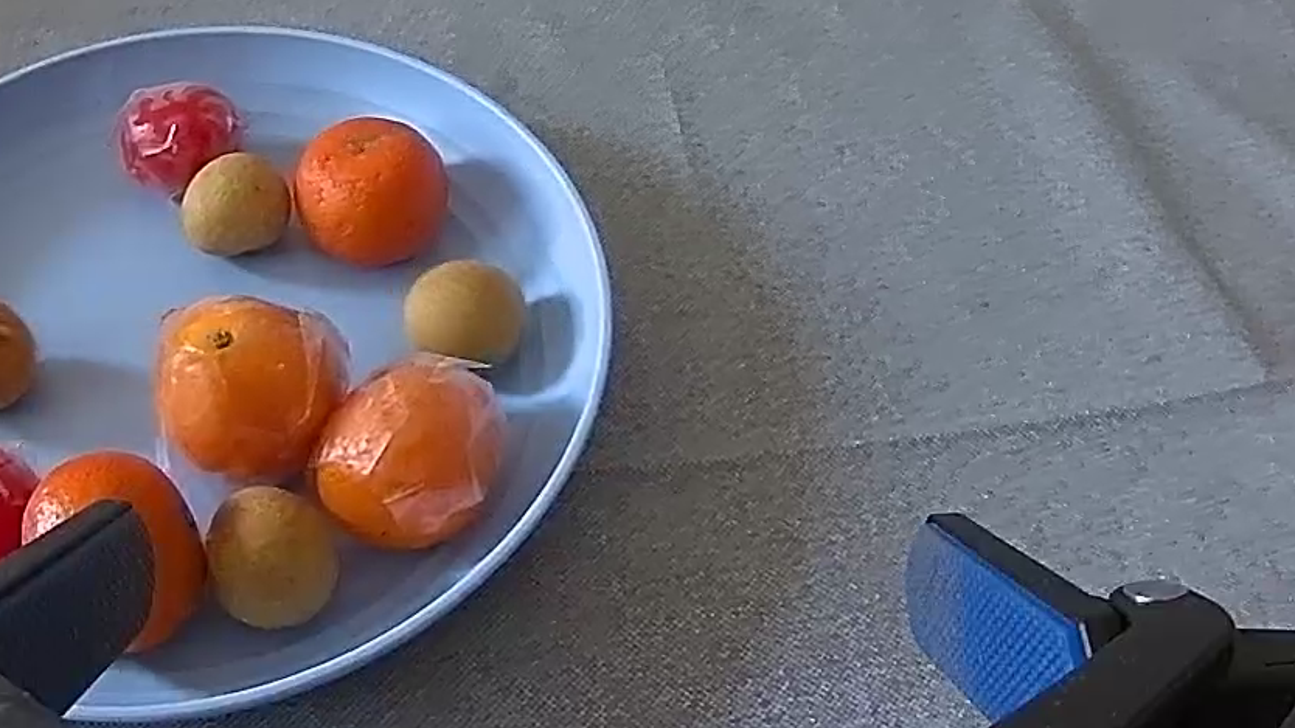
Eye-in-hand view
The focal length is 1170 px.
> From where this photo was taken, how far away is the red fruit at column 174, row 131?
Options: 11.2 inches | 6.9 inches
11.2 inches
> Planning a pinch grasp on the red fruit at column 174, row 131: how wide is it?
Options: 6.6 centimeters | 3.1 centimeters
3.1 centimeters
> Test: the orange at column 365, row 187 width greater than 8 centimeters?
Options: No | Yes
No
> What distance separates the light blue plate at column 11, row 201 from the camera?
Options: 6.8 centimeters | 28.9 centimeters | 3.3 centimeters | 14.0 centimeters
28.9 centimeters
